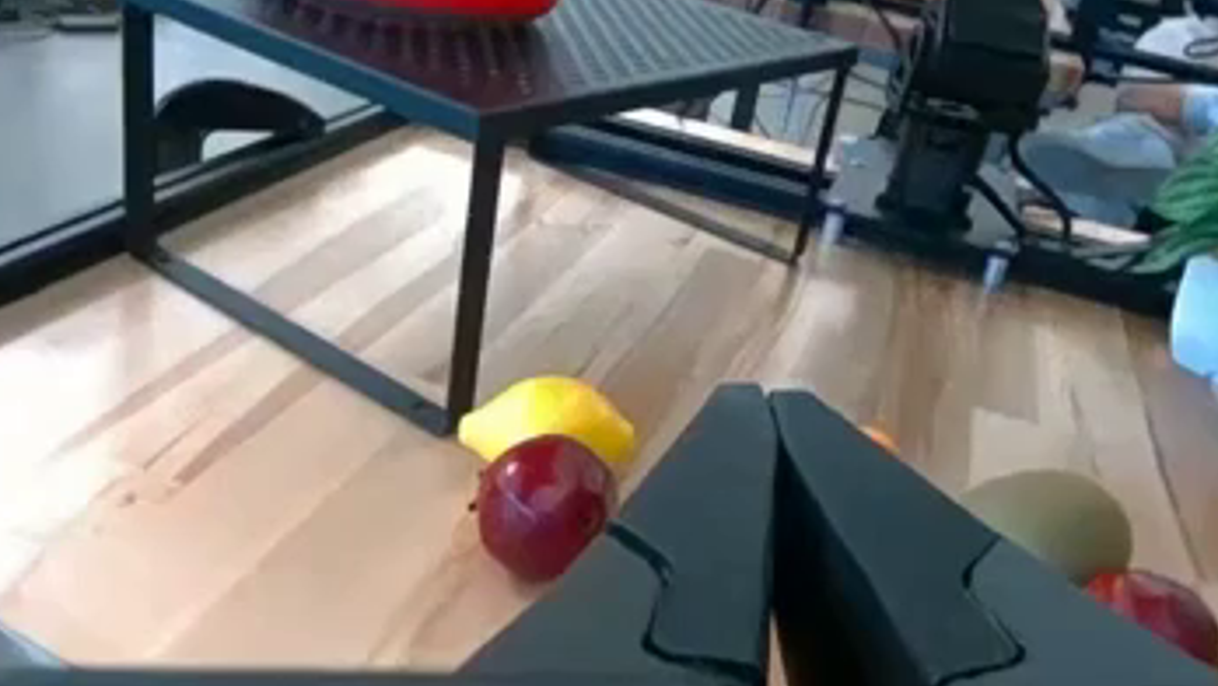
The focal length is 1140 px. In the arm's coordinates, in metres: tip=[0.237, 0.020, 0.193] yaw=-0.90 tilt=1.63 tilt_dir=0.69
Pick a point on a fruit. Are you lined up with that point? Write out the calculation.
Fruit: at (544, 484)
Where the gripper would land, going straight down: below the image
Offset right in the image ≈ -0.019 m
Offset up in the image ≈ 0.240 m
Image right, in the arm's axes = (cos(yaw), sin(yaw)) = (cos(-0.90), sin(-0.90)) = (0.622, -0.783)
Image up, in the arm's axes = (-sin(yaw), cos(yaw)) = (0.783, 0.622)
Move = offset right × image right + offset up × image up = -0.019 × (0.622, -0.783) + 0.240 × (0.783, 0.622) = (0.176, 0.164) m
Target = tip + move = (0.237, 0.020) + (0.176, 0.164) = (0.413, 0.184) m
Distance to move = √(0.176² + 0.164²) = 0.241 m
Lined up (within 0.02 m)? 0.241 ≥ 0.02, so no
